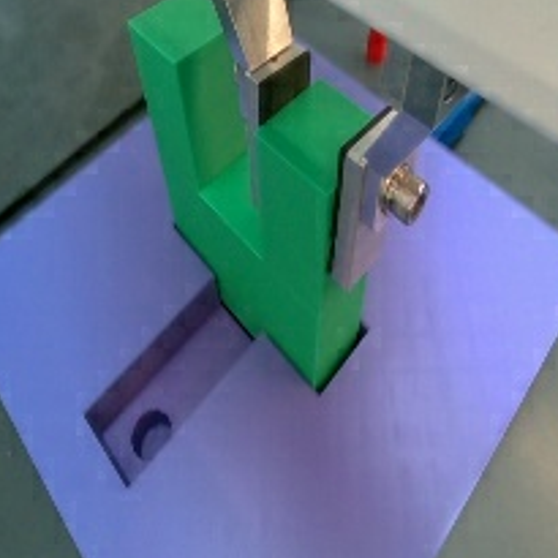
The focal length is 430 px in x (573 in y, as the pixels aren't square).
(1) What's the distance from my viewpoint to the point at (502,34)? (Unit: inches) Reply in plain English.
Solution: Roughly 2.5 in.
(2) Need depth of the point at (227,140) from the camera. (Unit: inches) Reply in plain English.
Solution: 7.2 in.
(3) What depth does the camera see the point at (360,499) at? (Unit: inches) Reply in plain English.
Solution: Close to 6.3 in.
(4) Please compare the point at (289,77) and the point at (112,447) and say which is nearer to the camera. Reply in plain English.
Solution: It looks like the point at (289,77) is nearer.
